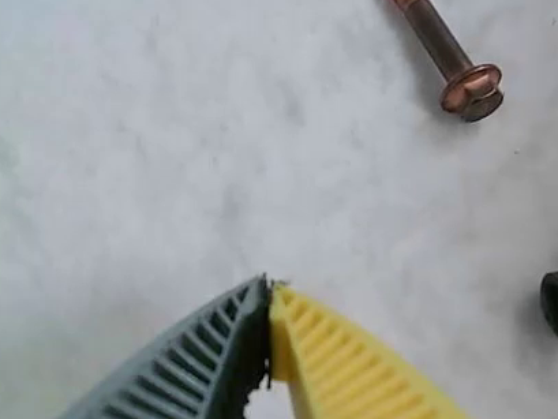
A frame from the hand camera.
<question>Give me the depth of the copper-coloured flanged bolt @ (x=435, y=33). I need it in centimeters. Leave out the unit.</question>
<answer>21.0</answer>
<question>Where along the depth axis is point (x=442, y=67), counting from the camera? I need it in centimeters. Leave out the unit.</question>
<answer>20.8</answer>
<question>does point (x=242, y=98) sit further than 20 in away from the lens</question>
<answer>no</answer>
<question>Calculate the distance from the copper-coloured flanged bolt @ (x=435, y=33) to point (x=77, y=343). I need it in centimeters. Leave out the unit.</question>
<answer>15.6</answer>
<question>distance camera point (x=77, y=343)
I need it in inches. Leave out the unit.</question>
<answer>7.7</answer>
